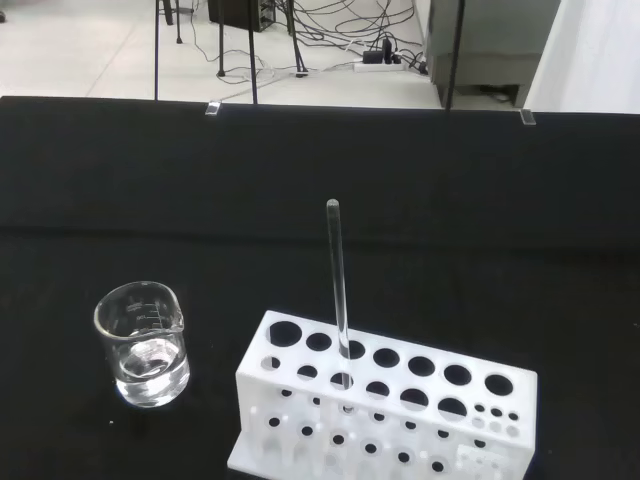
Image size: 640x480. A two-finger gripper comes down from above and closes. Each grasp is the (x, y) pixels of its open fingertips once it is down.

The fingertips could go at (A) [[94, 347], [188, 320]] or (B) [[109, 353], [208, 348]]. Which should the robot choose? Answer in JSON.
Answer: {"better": "A", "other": "finger_hits_object"}

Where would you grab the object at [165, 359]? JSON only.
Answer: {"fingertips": [[87, 347], [192, 317]]}

